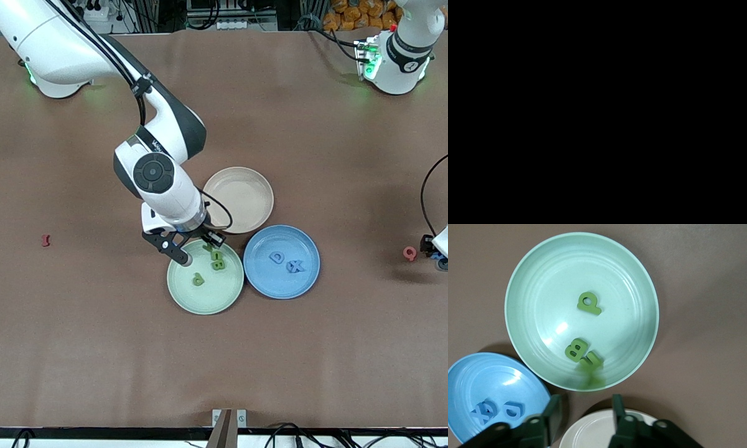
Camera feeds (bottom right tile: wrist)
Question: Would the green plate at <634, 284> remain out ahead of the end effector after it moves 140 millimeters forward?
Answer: No

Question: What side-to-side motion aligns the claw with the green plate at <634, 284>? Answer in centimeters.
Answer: right: 5.6

